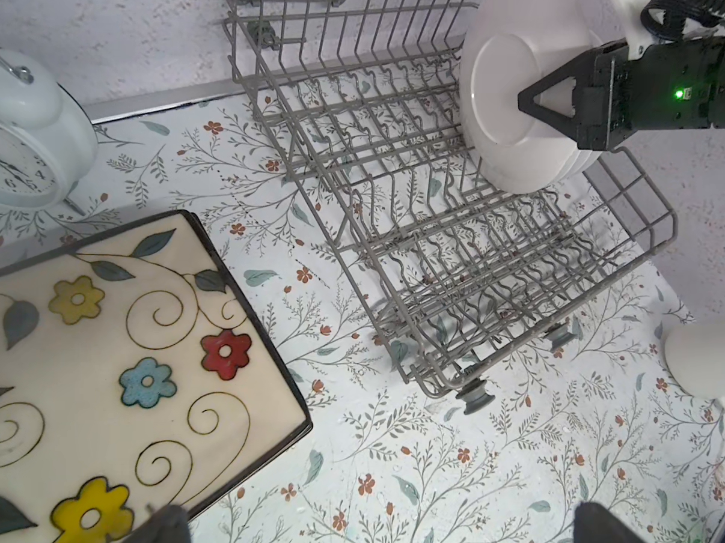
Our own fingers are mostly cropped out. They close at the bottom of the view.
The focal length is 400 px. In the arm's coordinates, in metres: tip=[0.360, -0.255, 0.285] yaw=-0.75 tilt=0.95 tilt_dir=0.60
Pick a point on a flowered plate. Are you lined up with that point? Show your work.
Flowered plate: at (82, 388)
Going straight down, the gripper lands at: (280, 514)
Gap right in the image ≈ -0.149 m
Gap up in the image ≈ 0.077 m
Image right, in the arm's axes = (cos(yaw), sin(yaw)) = (cos(-0.75), sin(-0.75)) = (0.732, -0.682)
Image up, in the arm's axes = (-sin(yaw), cos(yaw)) = (0.682, 0.732)
Move = gap right × image right + gap up × image up = -0.149 × (0.732, -0.682) + 0.077 × (0.682, 0.732) = (-0.057, 0.158) m
Goal = tip + move = (0.360, -0.255) + (-0.057, 0.158) = (0.303, -0.097) m
Distance to move = √((-0.057)² + 0.158²) = 0.168 m
Lined up (within 0.02 m)? 0.168 ≥ 0.02, so no
